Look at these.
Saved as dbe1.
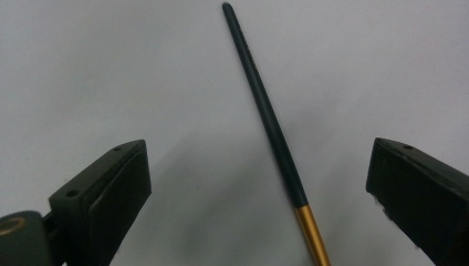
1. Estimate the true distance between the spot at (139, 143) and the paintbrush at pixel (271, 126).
About 6.8 cm apart.
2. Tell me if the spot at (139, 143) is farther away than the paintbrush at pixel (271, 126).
no
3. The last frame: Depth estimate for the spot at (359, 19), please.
Its depth is about 13.4 cm.
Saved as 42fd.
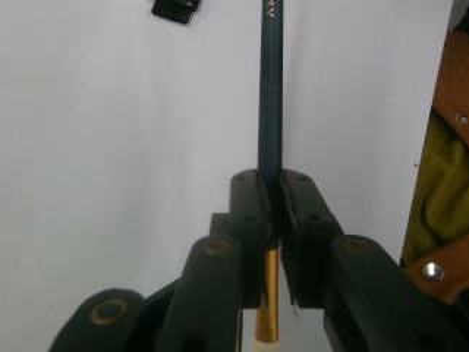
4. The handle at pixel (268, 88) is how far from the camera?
9.7 cm from the camera.
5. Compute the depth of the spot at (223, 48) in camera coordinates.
Looks like 19.2 cm.
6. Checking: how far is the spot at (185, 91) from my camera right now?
Its depth is about 18.6 cm.
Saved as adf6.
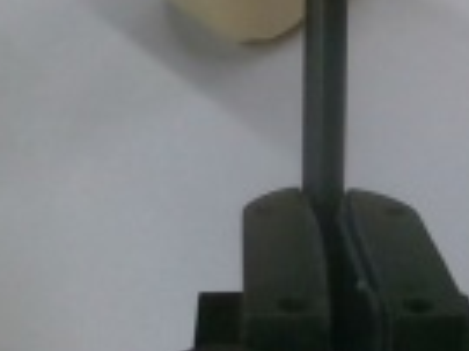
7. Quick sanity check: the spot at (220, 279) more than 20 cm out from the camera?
yes
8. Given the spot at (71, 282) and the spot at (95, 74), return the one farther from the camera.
The spot at (95, 74) lies farther out.
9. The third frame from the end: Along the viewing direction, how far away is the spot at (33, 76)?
Approximately 12.4 cm.
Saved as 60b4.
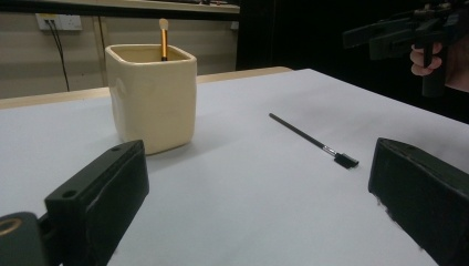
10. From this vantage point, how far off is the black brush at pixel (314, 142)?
The black brush at pixel (314, 142) sits about 35.2 cm away.
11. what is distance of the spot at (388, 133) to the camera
About 41.1 cm.
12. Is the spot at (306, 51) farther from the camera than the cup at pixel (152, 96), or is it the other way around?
Looks like the spot at (306, 51).
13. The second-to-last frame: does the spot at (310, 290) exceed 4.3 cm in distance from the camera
yes
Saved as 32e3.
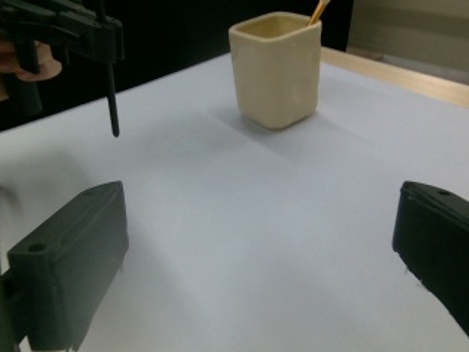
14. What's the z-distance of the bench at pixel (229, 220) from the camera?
Somewhere near 28.4 cm.
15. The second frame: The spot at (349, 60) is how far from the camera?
Roughly 19.7 cm from the viewpoint.
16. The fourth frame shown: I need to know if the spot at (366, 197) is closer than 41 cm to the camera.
yes
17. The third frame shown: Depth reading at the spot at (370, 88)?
The spot at (370, 88) sits about 27.1 cm away.
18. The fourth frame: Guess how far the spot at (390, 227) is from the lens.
Estimated at 23.2 cm.
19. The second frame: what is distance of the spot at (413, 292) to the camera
Depth: 5.6 cm.
